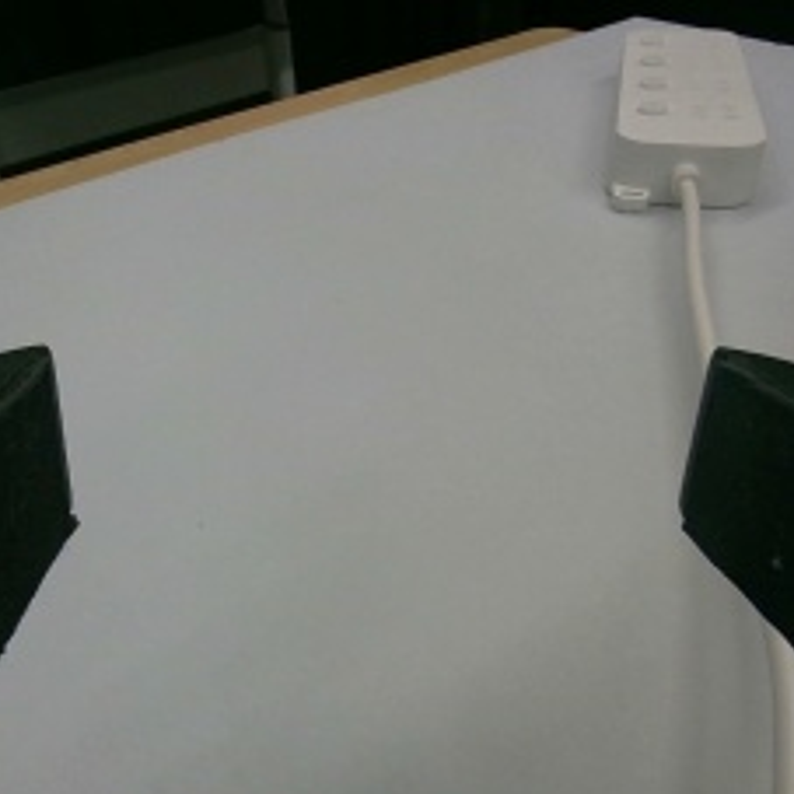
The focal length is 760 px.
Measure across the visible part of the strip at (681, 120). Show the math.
True size ≈ 6.9 cm
Edges: (617, 120), (764, 120)
Apparent size = 764 - 617 = 147 px
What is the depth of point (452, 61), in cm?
63.7
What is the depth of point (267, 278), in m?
0.356
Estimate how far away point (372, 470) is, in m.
0.251
